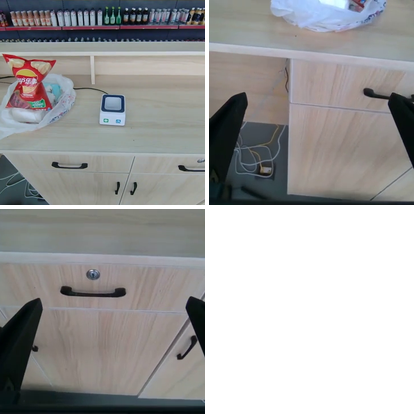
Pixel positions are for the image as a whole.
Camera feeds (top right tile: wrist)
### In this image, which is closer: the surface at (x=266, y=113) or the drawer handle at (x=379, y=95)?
The drawer handle at (x=379, y=95).

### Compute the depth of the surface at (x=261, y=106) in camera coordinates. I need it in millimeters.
1162 millimeters.

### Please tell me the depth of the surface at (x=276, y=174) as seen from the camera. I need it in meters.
1.104 meters.

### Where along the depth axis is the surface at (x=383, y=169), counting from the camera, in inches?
27.6 inches.

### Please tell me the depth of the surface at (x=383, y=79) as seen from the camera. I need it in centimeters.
37.2 centimeters.

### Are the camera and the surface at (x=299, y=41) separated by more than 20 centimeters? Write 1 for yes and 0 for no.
1

